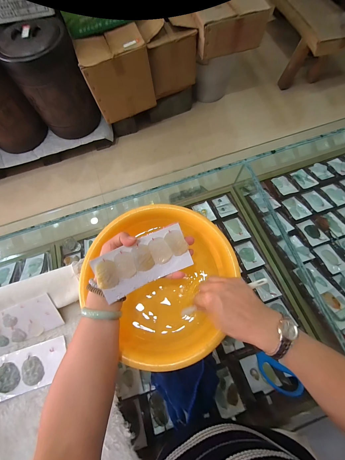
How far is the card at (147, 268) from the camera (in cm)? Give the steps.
Opposite edges: (96, 284), (185, 241)
Physical size ≈ 16.4 cm
Apparent size = √((185 - 96)² + (284 - 241)²) = 99 px
Focal length ≈ 200 px
Depth = focal length × physical size / apparent size = 200 × 16.4 / 99 = 33.1 cm
